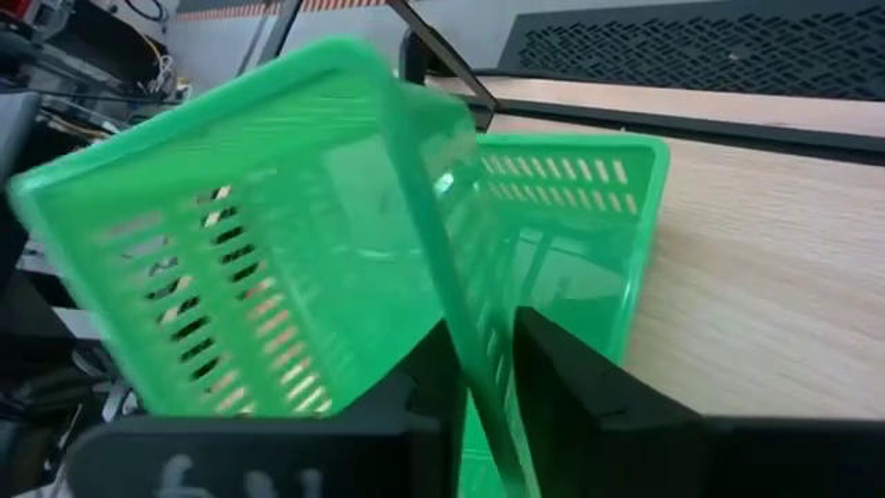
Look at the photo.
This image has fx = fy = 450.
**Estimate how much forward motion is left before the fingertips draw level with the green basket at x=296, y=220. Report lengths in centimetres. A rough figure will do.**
6cm

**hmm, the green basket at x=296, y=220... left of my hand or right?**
left

